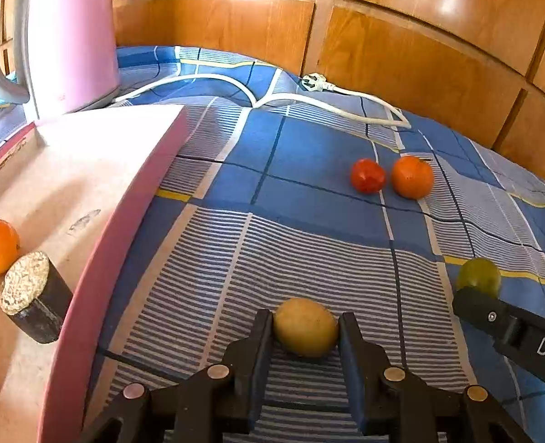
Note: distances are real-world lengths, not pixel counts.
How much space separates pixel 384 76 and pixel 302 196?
1.059 feet

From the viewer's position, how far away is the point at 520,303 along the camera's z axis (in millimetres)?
145

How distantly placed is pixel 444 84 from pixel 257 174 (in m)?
0.385

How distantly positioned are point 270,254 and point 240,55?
0.370 m

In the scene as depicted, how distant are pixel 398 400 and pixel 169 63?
0.494 meters

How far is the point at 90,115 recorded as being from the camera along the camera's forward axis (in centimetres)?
20.7

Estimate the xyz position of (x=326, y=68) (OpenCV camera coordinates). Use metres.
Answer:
(0.078, -0.245, 0.392)

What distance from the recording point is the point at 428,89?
1.232 feet

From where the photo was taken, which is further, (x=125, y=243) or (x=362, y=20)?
(x=362, y=20)

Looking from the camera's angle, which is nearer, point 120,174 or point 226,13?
point 120,174

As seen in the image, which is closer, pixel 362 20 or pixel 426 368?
pixel 426 368

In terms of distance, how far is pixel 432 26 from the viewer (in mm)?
304

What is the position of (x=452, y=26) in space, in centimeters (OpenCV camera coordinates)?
(26.7, -32.0, 29.2)

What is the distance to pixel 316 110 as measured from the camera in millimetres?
302

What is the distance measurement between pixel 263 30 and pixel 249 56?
0.049 metres

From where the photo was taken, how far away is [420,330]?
12.7cm

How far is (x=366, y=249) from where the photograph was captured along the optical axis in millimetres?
168

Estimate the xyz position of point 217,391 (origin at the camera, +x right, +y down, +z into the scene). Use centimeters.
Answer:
(-1.7, 4.7, 6.7)

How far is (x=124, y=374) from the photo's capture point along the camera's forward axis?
0.092 m

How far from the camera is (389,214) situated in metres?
0.200

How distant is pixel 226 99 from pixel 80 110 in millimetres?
180

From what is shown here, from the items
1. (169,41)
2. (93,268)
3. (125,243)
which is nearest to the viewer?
(93,268)

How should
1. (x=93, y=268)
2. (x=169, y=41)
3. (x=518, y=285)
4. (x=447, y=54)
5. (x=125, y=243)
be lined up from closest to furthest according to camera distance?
(x=93, y=268), (x=125, y=243), (x=518, y=285), (x=447, y=54), (x=169, y=41)
